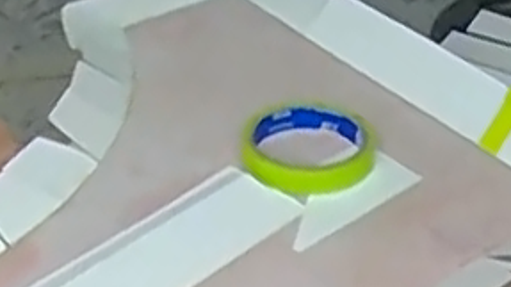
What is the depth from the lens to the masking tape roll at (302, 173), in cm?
69.1
